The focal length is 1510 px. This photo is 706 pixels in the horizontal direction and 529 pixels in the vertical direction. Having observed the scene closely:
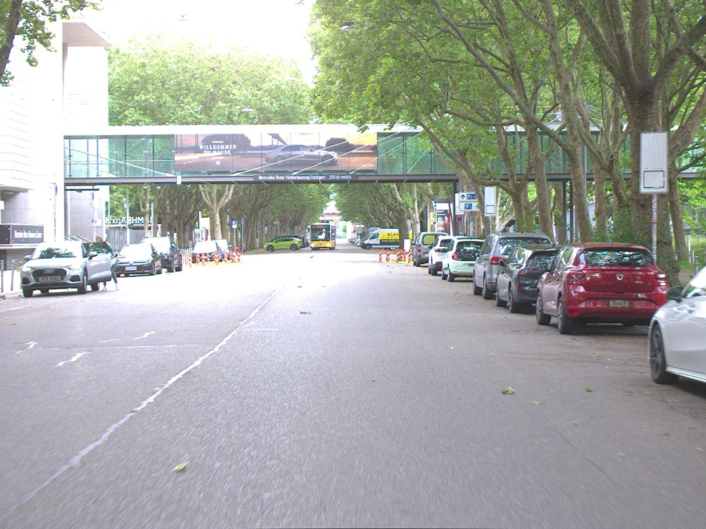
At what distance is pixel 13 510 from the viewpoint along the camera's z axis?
8.49 m

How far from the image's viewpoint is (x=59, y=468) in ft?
33.4

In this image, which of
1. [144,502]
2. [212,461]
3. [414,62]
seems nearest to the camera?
[144,502]

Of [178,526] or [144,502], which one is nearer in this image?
[178,526]

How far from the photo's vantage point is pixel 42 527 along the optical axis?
8.01m

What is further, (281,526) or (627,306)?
(627,306)

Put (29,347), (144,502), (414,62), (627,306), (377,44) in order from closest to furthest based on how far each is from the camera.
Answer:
(144,502)
(29,347)
(627,306)
(414,62)
(377,44)

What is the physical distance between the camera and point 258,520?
8.20m

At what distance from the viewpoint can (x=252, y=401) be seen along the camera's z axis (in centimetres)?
1415

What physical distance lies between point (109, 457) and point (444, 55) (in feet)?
153

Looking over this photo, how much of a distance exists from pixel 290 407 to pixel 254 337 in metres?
9.39

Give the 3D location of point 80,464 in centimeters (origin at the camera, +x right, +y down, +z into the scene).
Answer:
(-184, 134, 1019)

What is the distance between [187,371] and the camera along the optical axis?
1732cm

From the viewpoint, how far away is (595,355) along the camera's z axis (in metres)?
20.4

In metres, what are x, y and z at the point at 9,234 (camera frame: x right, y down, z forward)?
(-17.01, -1.49, 74.95)

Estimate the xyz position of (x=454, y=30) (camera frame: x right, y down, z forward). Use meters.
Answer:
(3.55, -8.16, 52.85)

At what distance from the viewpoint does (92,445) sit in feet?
36.9

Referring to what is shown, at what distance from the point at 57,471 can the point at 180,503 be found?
61.3 inches

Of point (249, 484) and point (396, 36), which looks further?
point (396, 36)

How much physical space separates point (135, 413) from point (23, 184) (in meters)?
64.6

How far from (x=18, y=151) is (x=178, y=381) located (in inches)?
2436

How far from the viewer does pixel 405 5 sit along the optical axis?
5051cm

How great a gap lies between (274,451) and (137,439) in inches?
46.8
